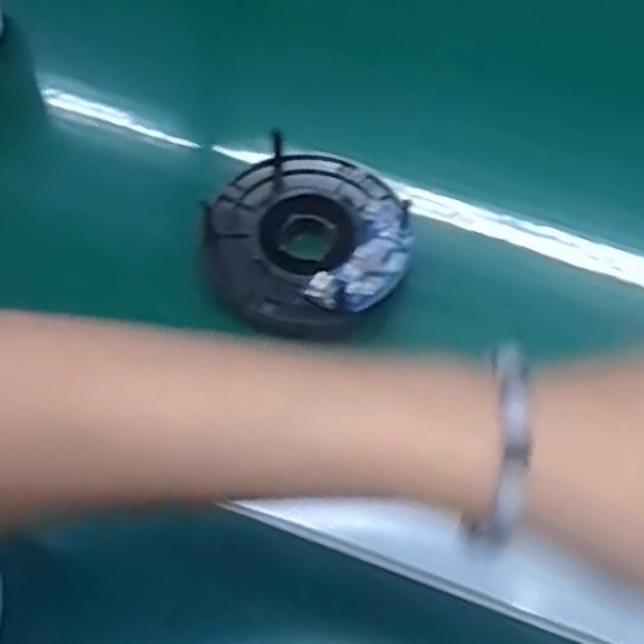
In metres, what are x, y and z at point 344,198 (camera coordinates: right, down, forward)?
(0.012, -0.064, 0.412)

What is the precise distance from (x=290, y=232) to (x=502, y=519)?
10.24 inches

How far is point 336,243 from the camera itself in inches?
15.86

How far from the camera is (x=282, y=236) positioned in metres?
0.404

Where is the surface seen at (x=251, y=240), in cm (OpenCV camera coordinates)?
(-3.5, -4.0, 39.6)

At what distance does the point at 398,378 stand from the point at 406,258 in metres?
0.207

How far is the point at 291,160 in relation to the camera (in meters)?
0.423

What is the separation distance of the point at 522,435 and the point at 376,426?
0.108ft

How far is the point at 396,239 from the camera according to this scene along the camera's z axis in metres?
0.390

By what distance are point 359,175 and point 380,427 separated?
0.255 m

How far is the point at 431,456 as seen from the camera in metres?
0.188

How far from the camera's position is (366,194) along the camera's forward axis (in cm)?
41.2

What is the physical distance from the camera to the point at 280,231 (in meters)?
0.405

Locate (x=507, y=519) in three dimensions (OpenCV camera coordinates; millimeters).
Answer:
(38, 40, 167)

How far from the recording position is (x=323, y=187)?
0.417 meters

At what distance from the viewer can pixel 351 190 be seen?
414 millimetres

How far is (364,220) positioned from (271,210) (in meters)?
0.048
